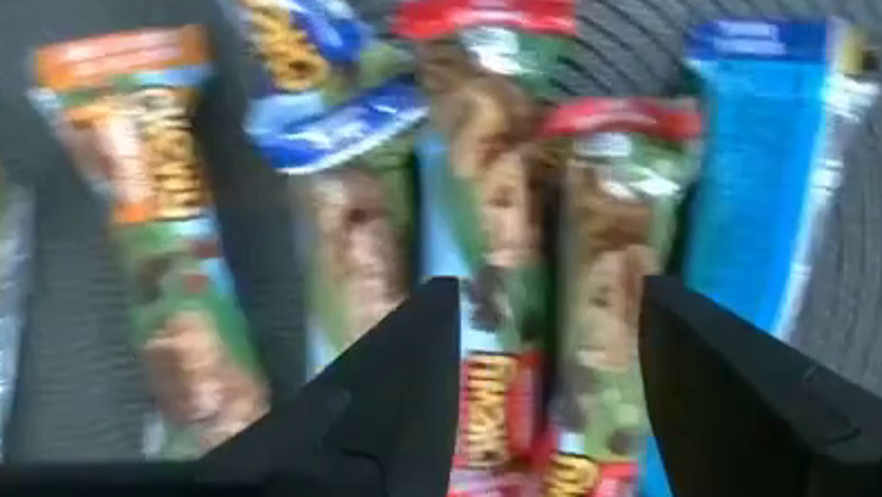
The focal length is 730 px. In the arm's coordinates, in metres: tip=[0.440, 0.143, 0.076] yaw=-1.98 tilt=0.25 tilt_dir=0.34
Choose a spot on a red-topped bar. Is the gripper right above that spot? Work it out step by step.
Red-topped bar: at (598, 231)
Going straight down, the gripper lands at: (570, 216)
Gap right in the picture: about 0.007 m
Gap up in the picture: about -0.003 m
Picture right, in the arm's axes = (cos(yaw), sin(yaw)) = (cos(-1.98), sin(-1.98)) = (-0.398, -0.917)
Picture up, in the arm's axes = (-sin(yaw), cos(yaw)) = (0.917, -0.398)
Move = gap right * picture right + gap up * picture up = 0.007 * (-0.398, -0.917) + (-0.003) * (0.917, -0.398) = (-0.006, -0.005) m
Target = tip + move = (0.440, 0.143) + (-0.006, -0.005) = (0.434, 0.138) m
Length of the move = sqrt((-0.006)^2 + (-0.005)^2) = 0.008 m
Lined up (within 0.02 m)? 0.008 < 0.02, so yes
